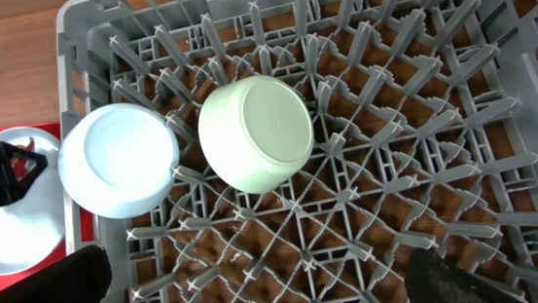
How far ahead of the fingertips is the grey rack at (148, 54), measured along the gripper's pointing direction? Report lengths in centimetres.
36.3
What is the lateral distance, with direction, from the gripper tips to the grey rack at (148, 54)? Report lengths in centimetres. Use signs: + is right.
-14.5
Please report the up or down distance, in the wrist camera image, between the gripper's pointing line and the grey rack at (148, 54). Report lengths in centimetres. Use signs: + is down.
-0.8
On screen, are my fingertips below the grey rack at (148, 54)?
yes
